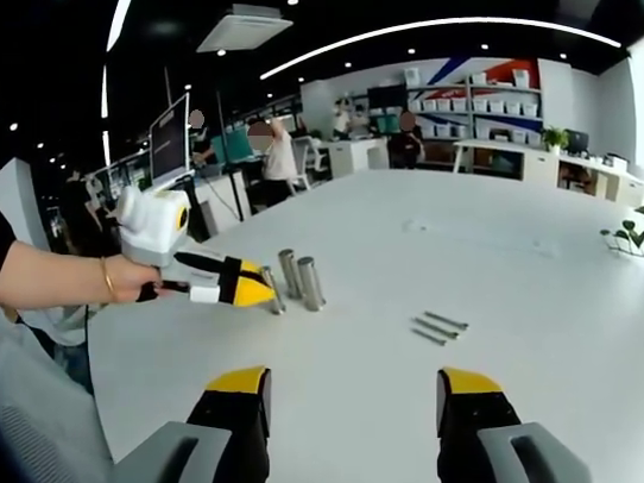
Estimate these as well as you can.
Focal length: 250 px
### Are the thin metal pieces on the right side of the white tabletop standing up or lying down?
Lying down

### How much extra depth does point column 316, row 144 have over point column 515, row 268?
3.55 m more distance.

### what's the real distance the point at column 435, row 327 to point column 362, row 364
Straight line: 0.09 m.

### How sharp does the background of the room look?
Somewhat soft and blurry

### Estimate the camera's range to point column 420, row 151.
Roughly 3.93 m.

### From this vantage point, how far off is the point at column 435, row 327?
It's 0.23 m away.

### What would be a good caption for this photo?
A hand-held gripper with yellow tips reaches for metal cylinders on a white table in a busy office.

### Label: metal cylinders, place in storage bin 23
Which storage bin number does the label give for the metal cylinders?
The label says they go in storage bin 23.

